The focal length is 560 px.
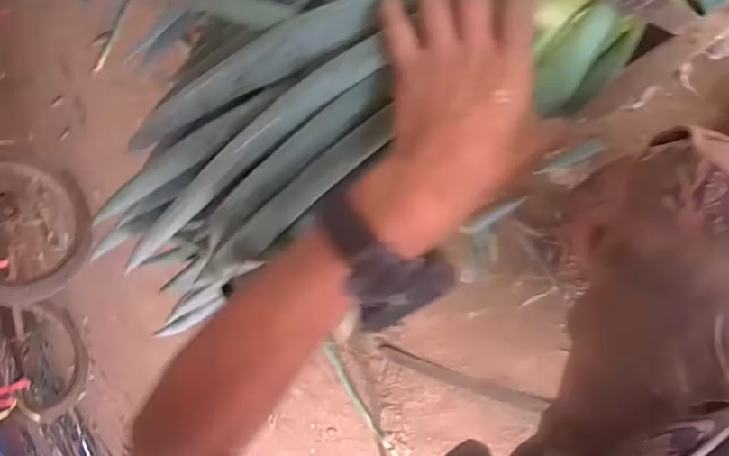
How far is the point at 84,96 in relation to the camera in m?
1.802

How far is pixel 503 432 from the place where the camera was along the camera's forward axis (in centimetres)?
89.1

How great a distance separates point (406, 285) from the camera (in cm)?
34.2

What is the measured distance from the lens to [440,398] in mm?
968

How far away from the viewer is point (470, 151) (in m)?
0.310

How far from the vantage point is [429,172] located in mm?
302

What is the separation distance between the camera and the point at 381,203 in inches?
12.17

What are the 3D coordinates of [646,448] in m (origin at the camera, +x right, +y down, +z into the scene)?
(0.184, 0.165, 0.333)

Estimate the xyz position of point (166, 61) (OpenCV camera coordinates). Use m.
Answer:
(-0.527, -0.394, 1.321)

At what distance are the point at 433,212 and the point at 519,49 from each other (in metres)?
0.116

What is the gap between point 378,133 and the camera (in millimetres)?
372

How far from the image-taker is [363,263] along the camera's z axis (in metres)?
0.300

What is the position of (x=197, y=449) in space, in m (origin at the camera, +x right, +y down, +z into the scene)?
(-0.099, 0.125, 0.284)
